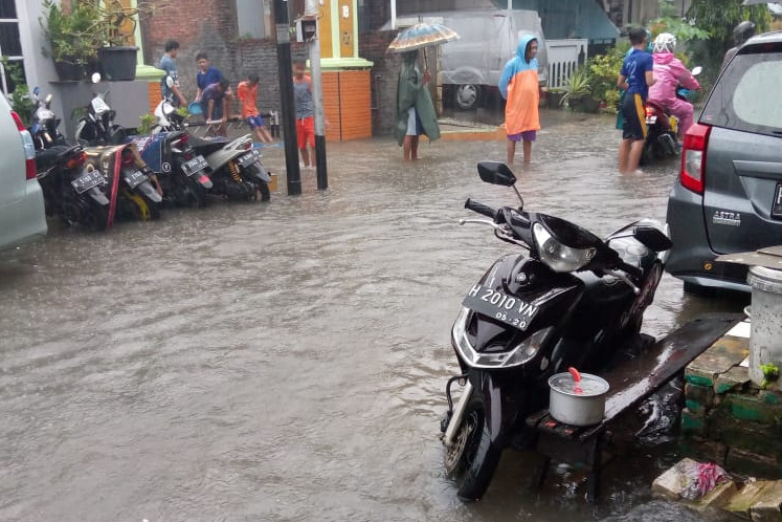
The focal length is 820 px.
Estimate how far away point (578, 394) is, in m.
2.986
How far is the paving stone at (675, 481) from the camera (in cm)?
318.4
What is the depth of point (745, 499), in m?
3.043
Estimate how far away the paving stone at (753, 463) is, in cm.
322.3
